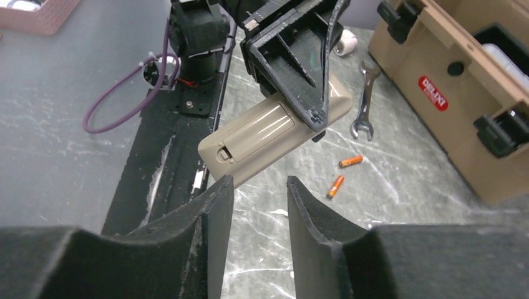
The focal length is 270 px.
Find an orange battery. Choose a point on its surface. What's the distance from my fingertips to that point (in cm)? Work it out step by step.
Where the fingertips would meet: pixel (258, 182), depth: about 14.9 cm
Orange battery: pixel (339, 182), depth: about 43.9 cm
Forward = object depth - fingertip depth = 43.9 - 14.9 = 29.0 cm
Right of the fingertips: about 11.9 cm
Down from the fingertips: about 3.6 cm
Distance = sqrt(forward^2 + right^2 + down^2) = sqrt(29.0^2 + 11.9^2 + 3.6^2) = 31.6 cm
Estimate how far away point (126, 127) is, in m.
0.442
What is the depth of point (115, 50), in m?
0.528
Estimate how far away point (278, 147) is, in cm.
21.7
